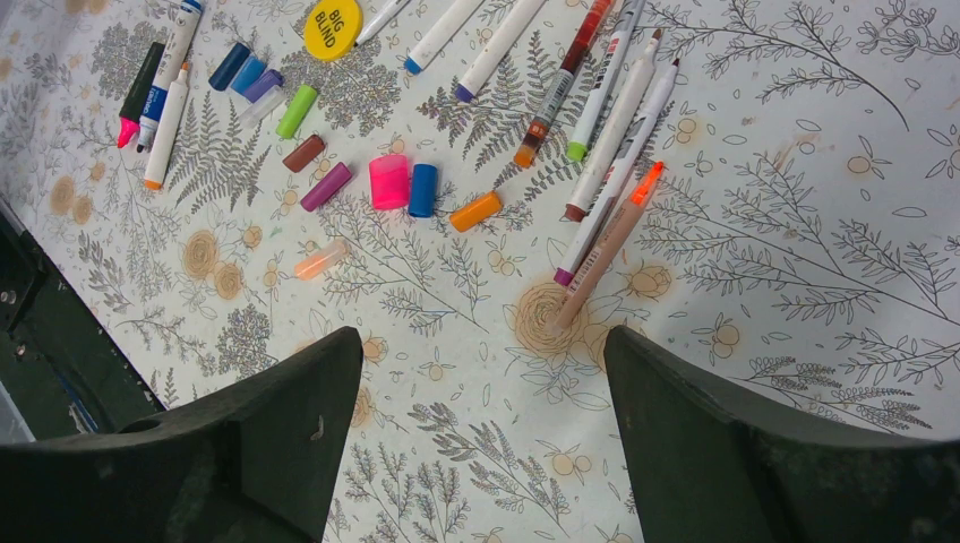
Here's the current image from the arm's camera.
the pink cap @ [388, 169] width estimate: 24 millimeters
